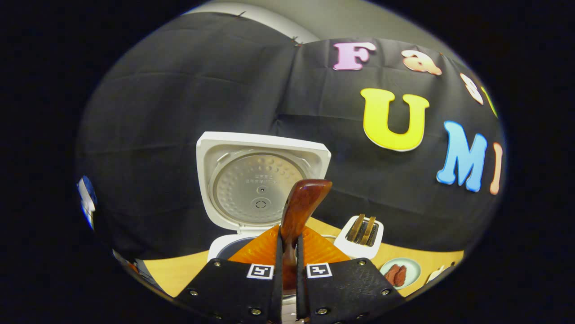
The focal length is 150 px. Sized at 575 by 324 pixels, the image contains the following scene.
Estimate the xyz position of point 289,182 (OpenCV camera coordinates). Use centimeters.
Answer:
(0.0, 3.8, 25.7)

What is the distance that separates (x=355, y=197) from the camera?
597 mm

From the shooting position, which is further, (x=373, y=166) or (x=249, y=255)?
(x=373, y=166)

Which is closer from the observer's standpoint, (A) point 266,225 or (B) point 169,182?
(A) point 266,225

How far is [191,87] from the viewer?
1.882 ft

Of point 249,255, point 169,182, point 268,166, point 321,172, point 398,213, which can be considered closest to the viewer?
point 249,255

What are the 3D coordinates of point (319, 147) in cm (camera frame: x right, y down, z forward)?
(5.1, -3.2, 24.1)

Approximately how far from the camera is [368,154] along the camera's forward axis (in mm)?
557

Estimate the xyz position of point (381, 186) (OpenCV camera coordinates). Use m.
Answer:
(0.402, 0.110, 0.527)

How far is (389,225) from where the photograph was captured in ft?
1.61

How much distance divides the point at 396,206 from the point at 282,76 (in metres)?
1.05

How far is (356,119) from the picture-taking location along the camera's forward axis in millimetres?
567

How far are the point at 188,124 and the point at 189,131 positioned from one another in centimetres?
4.8

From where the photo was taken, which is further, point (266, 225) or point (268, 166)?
point (266, 225)

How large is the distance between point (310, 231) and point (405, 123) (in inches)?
25.38

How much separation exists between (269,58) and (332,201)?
3.639 feet

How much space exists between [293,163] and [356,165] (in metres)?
0.46

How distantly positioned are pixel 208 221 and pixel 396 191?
1146 mm

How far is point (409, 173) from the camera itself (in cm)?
44.8

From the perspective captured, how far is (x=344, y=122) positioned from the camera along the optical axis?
1.963 ft

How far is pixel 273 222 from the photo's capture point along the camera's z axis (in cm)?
28.7

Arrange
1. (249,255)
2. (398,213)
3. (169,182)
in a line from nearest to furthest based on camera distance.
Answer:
(249,255), (398,213), (169,182)

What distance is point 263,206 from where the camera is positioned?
26.3cm
